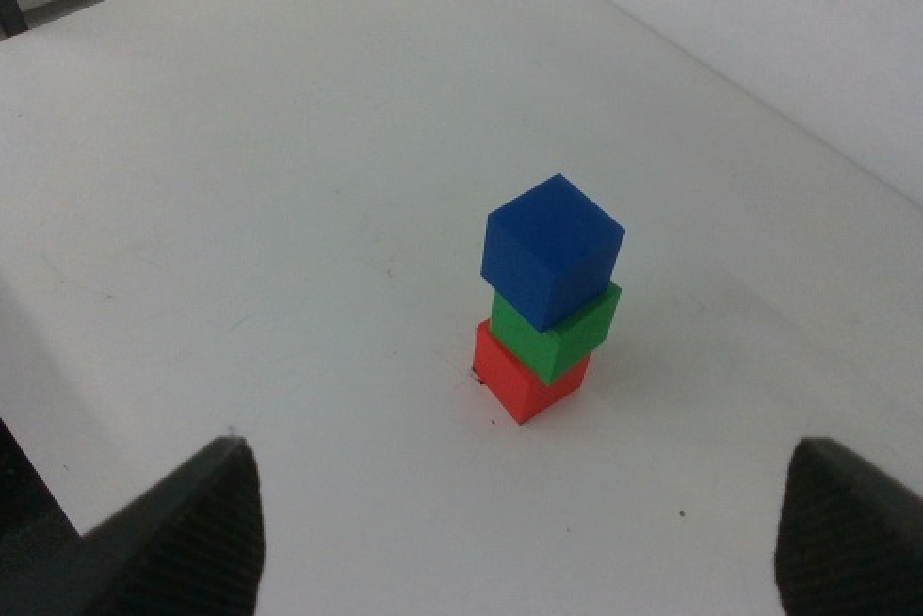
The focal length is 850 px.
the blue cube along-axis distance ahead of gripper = 30.2 cm
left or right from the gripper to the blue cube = right
